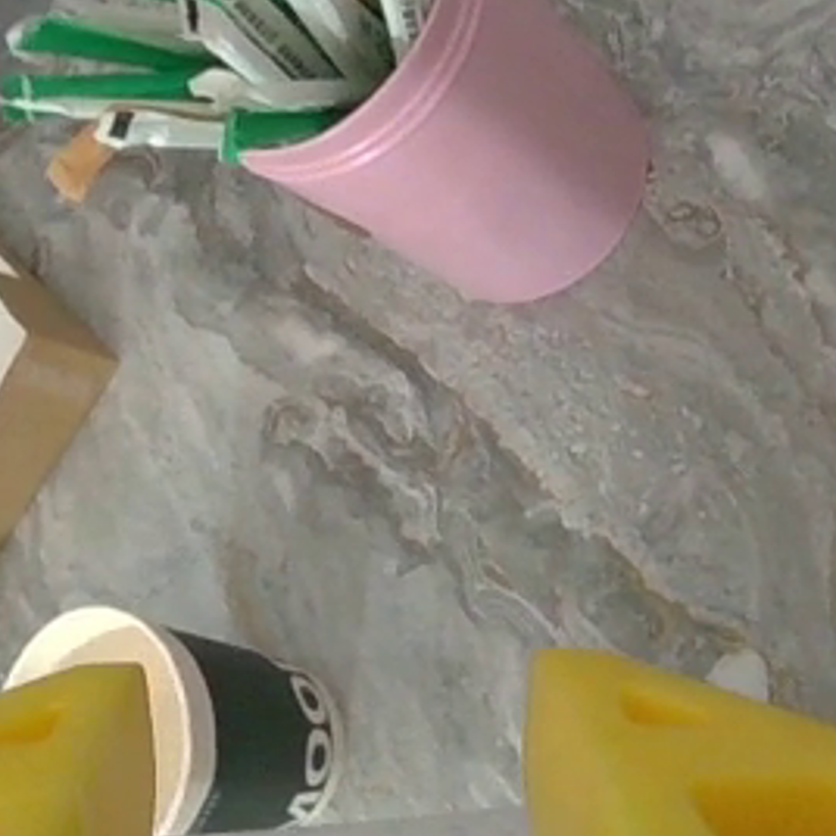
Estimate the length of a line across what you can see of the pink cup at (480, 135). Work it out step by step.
Real span ≈ 9.7 cm
Edge pixels: (394, 248), (567, 24)
Span in pixels = sqrt((567 - 394)^2 + (248 - 24)^2) = 283 px
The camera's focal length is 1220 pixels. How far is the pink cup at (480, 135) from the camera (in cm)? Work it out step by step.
Depth = focal length * real span / span in pixels = 1220 * 9.7 / 283 = 41.8 cm
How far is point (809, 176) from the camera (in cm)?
43.1
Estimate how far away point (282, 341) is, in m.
0.54
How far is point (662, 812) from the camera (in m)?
0.07
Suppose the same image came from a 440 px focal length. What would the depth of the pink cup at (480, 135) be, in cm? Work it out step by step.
Depth = focal length * real span / span in pixels = 440 * 9.7 / 283 = 15.1 cm
